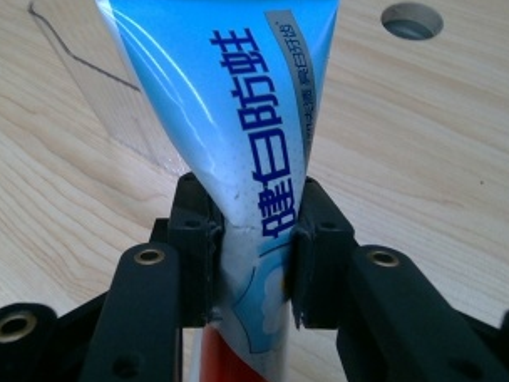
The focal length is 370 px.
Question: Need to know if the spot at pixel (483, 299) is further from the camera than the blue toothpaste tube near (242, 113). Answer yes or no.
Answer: Yes.

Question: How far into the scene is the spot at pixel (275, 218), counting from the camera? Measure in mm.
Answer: 82 millimeters from the camera.

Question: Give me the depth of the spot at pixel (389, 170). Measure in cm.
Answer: Roughly 25.2 centimeters.

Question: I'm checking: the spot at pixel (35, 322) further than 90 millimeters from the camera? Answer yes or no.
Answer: No.

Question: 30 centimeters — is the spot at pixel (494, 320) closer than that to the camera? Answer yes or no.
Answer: Yes.

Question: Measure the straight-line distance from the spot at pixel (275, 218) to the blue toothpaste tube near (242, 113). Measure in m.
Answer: The distance is about 0.024 meters.

